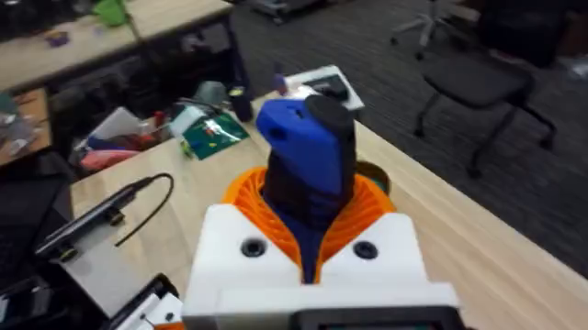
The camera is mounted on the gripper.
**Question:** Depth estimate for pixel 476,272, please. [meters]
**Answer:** 0.592 m

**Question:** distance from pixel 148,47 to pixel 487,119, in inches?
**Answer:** 90.0 in

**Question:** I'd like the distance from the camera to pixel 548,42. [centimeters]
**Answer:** 167.1 cm

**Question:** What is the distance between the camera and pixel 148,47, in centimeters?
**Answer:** 218.4 cm

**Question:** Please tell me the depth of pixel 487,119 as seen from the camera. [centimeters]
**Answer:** 224.5 cm

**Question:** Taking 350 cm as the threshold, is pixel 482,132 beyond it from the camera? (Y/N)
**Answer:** N

